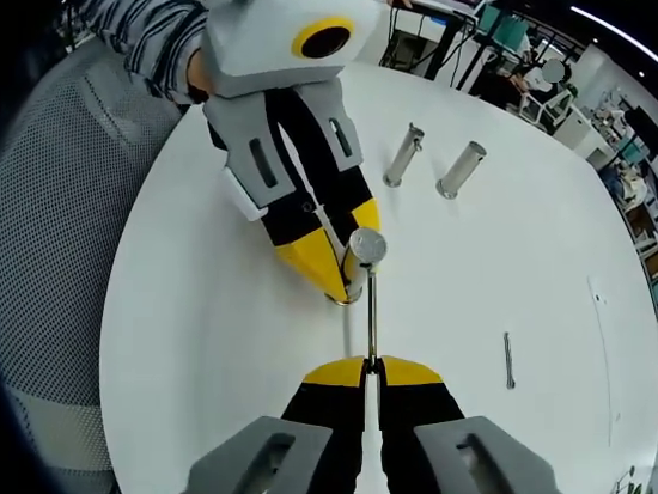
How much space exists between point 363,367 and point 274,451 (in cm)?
6.1

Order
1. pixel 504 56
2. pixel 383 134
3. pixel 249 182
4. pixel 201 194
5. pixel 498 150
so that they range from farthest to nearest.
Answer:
pixel 504 56 → pixel 498 150 → pixel 383 134 → pixel 201 194 → pixel 249 182

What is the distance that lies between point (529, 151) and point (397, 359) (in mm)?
505

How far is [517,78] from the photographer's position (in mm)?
1382

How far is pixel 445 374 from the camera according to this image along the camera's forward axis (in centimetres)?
15.2

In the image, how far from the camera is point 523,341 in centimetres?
17.0

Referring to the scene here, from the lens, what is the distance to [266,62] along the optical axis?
8.2 centimetres

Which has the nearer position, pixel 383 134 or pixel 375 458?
pixel 375 458

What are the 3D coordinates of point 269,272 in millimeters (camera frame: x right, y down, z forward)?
(-42, 17, 173)

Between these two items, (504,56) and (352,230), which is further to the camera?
(504,56)

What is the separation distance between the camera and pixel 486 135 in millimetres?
336

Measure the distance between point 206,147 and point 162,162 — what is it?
0.166 ft

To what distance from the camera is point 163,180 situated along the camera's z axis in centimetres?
19.8

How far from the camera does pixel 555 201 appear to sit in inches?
11.62

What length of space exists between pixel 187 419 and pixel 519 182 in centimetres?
46.2

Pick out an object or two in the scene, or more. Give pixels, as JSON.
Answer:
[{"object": "thin metal cotter pin", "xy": [370, 305]}]

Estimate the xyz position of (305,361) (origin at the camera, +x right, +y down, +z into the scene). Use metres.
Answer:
(-0.016, 0.072, 0.147)

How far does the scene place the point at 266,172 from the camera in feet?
0.384
